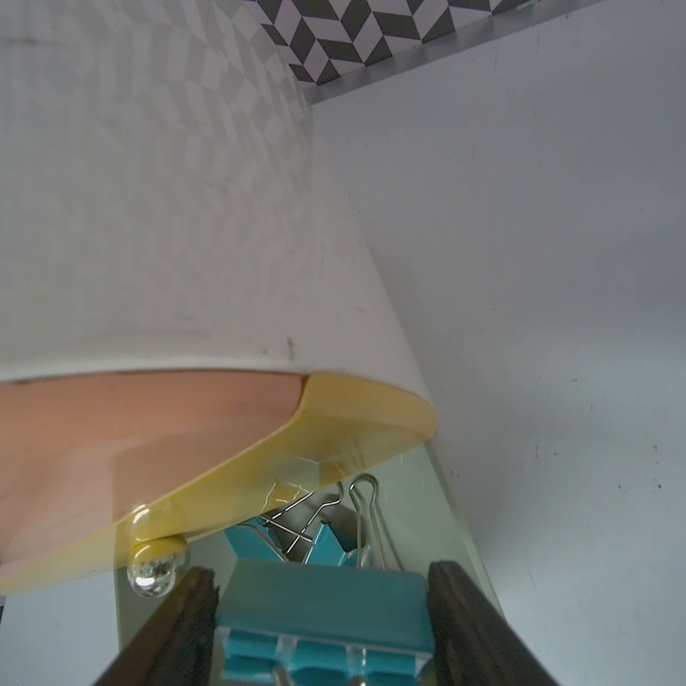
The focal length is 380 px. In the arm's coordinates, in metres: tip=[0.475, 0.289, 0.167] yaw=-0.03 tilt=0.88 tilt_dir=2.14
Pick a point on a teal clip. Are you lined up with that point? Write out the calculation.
Teal clip: pixel (319, 617)
Where the gripper would land if lowered straight down: (307, 577)
Offset right in the picture ≈ 0.009 m
Offset up in the picture ≈ -0.003 m
Picture right, in the arm's axes = (cos(yaw), sin(yaw)) = (cos(-0.03), sin(-0.03)) = (1.000, -0.030)
Picture up, in the arm's axes = (-sin(yaw), cos(yaw)) = (0.030, 1.000)
Move = offset right * picture right + offset up * picture up = 0.009 * (1.000, -0.030) + (-0.003) * (0.030, 1.000) = (0.009, -0.003) m
Goal = tip + move = (0.475, 0.289) + (0.009, -0.003) = (0.484, 0.286) m
Distance to move = sqrt(0.009^2 + (-0.003)^2) = 0.009 m
Lined up (within 0.02 m)? 0.009 < 0.02, so yes
